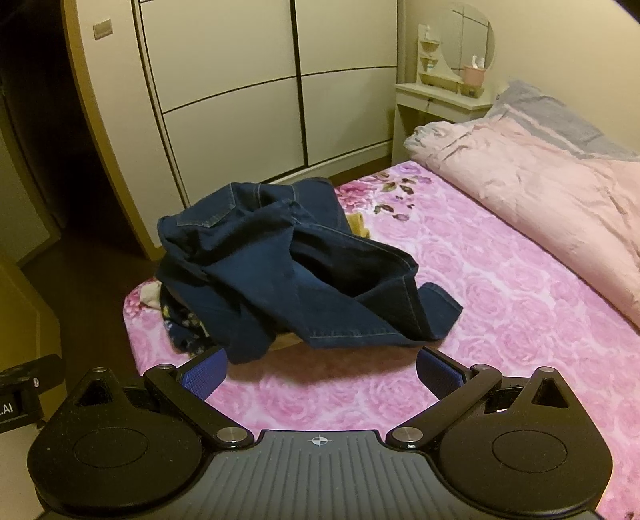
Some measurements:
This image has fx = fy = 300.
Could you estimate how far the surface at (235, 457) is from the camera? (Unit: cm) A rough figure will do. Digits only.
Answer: 5
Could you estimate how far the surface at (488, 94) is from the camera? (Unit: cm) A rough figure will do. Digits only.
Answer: 148
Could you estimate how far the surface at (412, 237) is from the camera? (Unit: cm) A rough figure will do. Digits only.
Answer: 81
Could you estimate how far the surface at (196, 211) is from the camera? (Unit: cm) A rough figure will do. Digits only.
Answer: 50
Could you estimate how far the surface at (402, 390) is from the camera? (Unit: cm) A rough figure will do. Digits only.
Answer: 52
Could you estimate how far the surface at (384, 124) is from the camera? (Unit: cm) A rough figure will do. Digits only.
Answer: 210
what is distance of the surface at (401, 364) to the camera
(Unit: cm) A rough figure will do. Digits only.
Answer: 56
